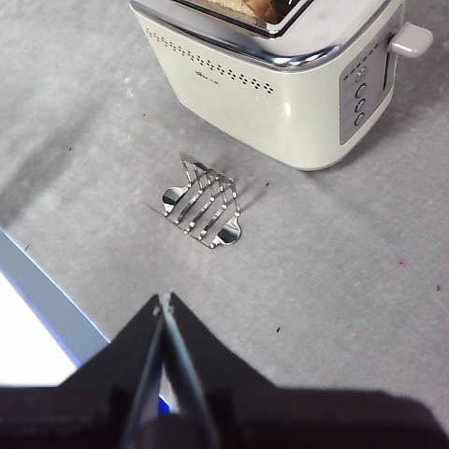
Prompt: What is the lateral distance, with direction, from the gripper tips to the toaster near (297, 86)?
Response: right: 10.6 cm

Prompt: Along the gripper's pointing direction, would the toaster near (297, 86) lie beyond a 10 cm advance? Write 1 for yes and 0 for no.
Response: 1

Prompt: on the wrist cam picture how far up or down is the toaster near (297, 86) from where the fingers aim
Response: up: 5.1 cm

